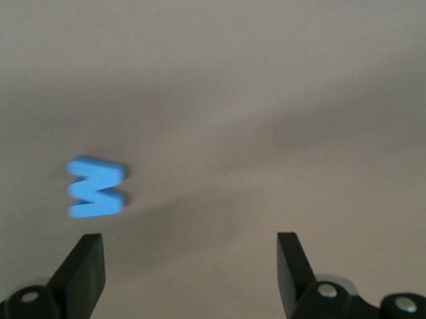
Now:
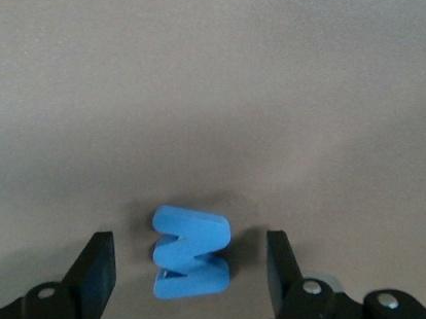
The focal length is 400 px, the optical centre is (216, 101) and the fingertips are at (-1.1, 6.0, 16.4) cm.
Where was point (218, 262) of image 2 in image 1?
[114, 194]
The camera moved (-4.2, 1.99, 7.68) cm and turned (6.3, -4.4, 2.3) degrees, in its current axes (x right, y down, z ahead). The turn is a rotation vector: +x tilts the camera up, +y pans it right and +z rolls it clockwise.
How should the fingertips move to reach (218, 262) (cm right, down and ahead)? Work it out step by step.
Same point in image 1: (114, 194)
Lens distortion: small
Without the rotation = (114, 194) rotated by (-6.3, 4.4, -2.3) degrees = (148, 243)
Disparity in x = 148 - 218 = -70 px
Pixels from centre = 148 - 216 = -68 px
Depth = (focal length × move right - pixels from centre × move ahead) / disparity = (400 × (-4.2) - (-68) × 7.68) / (-70) = (-1680 - (-522.24)) / (-70) = -1157.76 / (-70) = 16.5 cm
Right of the camera = (x - centre x) × depth / focal length = (218 - 216) × 16.5 / 400 = 0.1 cm
Down from the camera = (y - centre y) × depth / focal length = (262 - 101) × 16.5 / 400 = 6.6 cm
Offset = (right, down, depth) - fingertips = (0.1, 6.6, 16.5) - (-1.1, 6.0, 16.4) = (1.2, 0.6, 0.1) cm
Would closing now pinch that exact spot? yes
